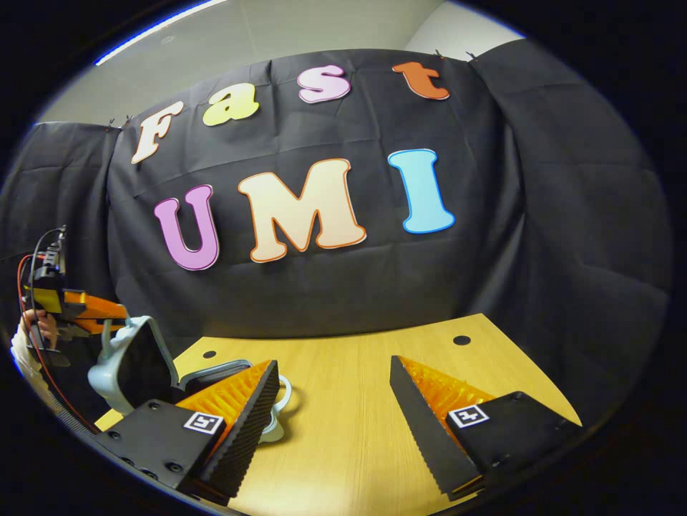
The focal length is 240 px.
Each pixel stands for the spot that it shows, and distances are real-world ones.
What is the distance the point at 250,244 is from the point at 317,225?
23.3 centimetres

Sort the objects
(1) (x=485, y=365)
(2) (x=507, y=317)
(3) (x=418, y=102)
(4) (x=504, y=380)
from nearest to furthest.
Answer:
1. (4) (x=504, y=380)
2. (1) (x=485, y=365)
3. (3) (x=418, y=102)
4. (2) (x=507, y=317)

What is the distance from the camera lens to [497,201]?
25.65 inches

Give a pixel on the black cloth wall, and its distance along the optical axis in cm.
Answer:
(318, 287), 73.0 cm

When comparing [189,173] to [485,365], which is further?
[189,173]

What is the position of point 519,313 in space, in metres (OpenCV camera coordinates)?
(0.735, 0.249, 0.708)

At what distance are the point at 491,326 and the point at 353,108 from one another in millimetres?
980

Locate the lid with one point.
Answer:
[129,362]

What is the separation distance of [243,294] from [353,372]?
473 mm

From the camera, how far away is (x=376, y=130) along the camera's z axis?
2.153 ft

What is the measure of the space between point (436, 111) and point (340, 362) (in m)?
1.030

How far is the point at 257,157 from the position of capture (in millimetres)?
670

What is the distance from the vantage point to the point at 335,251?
2.318 ft

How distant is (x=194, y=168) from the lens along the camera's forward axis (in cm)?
65.8

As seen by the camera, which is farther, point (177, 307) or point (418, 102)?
point (177, 307)

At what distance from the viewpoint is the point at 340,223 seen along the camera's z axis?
2.277ft

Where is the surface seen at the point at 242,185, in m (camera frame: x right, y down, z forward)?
(-0.336, -0.280, 0.678)

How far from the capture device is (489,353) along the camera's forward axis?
502 millimetres

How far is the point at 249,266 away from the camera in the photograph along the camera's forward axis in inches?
28.31

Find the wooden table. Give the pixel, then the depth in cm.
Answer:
(346, 429), 35.4 cm
